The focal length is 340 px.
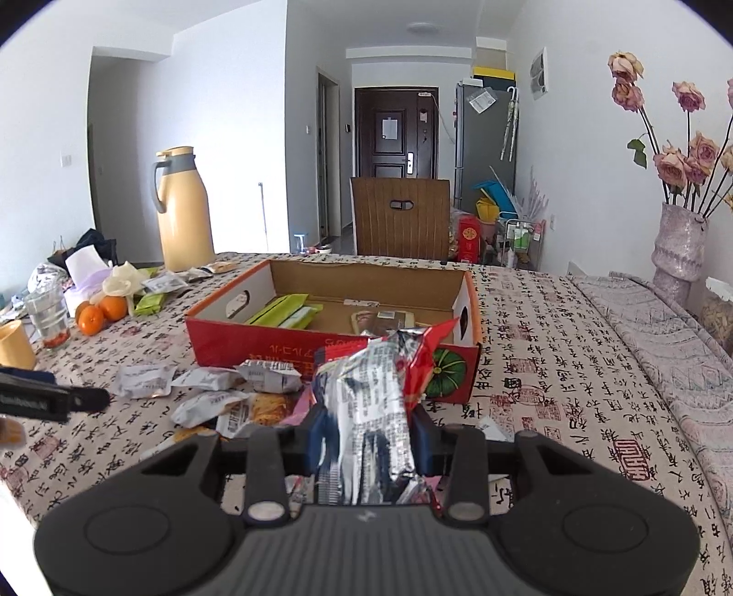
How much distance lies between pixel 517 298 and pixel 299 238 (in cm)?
272.2

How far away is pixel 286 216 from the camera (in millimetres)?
2814

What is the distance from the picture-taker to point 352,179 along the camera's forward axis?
1217 mm

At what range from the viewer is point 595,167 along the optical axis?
42.83 inches

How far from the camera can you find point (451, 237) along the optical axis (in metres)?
1.963

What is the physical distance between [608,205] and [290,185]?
252.0cm

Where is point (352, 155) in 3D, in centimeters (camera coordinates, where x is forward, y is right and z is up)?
(440.4, -22.2, 251.3)

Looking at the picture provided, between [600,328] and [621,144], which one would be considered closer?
[600,328]

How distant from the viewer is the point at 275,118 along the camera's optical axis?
7.898ft

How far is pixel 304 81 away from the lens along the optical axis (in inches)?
102.25

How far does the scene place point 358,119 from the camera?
4.198 meters

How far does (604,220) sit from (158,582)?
1.494 m

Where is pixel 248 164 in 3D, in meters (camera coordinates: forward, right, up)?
(2.631, -1.055, 1.480)

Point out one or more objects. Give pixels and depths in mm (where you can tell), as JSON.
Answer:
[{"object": "yellow thermos jug", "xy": [183, 211], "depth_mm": 686}, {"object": "open red cardboard box", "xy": [274, 342], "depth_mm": 338}, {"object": "grey patterned mat", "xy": [650, 321], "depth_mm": 479}, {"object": "red-and-silver snack bag", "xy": [366, 394]}, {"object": "table", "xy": [572, 366], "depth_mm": 384}]

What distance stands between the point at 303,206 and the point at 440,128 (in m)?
2.454

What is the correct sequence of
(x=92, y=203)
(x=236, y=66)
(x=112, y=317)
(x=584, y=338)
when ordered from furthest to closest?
(x=92, y=203), (x=236, y=66), (x=112, y=317), (x=584, y=338)

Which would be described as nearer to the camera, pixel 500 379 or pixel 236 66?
pixel 500 379

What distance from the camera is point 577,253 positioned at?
1.347 m
